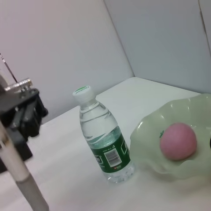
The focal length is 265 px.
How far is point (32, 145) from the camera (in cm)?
72.8
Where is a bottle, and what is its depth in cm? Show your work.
Location: (103, 141)
Edge pixels: (79, 88), (126, 180)
Size in pixels = √((126 - 79)² + (180 - 88)²) = 103 px
True size ≈ 18.1 cm
Depth = focal length × true size / size in pixels = 265 × 18.1 / 103 = 46.6 cm
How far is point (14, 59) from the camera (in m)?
0.791
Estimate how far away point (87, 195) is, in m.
0.473
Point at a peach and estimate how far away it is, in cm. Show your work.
Location: (177, 141)
Edge pixels: (159, 142), (197, 142)
Size in pixels = 197 - 159 = 38 px
True size ≈ 6.4 cm
Depth = focal length × true size / size in pixels = 265 × 6.4 / 38 = 44.6 cm
